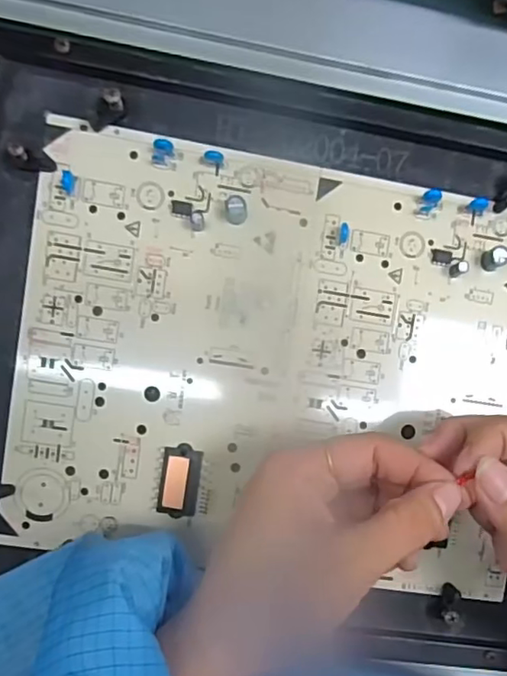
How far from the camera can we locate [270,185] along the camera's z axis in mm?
300

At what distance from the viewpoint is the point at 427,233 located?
0.977 feet

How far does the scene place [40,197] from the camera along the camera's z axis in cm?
29.8

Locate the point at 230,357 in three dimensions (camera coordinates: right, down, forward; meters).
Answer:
(-0.011, 0.012, 0.292)

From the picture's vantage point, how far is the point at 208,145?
30.2 cm

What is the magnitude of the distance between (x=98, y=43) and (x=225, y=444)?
0.195 m

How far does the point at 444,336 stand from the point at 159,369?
0.147 meters

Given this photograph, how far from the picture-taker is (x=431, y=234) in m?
0.298

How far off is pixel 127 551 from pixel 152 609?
2.4 cm

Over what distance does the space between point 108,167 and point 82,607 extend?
0.671 ft

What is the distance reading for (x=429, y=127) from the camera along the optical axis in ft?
1.002

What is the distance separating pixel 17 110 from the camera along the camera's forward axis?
303 mm

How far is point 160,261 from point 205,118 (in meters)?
0.073

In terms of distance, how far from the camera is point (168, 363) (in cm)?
29.1

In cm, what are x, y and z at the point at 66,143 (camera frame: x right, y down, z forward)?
(-8.7, -8.8, 30.0)

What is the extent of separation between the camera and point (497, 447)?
219 mm

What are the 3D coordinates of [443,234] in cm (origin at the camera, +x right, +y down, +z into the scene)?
(9.8, -5.1, 29.8)

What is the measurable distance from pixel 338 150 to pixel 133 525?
8.43 inches
